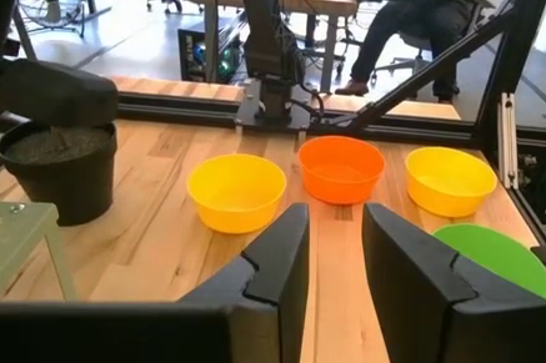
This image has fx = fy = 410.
(1) Checking: how far is the yellow mini bowl at 239,181 from the green bowl at 477,242?
1. 51 centimetres
2. 30 centimetres
3. 17 centimetres
Solution: 2.
(2) Would the yellow mini bowl at 239,181 go between two walls 6.2 centimetres apart?
1. Yes
2. No
Solution: 2.
(3) I need to know which is nearer the camera, the green bowl at 477,242 or the yellow mini bowl at 239,181.
1. the yellow mini bowl
2. the green bowl
Solution: 2.
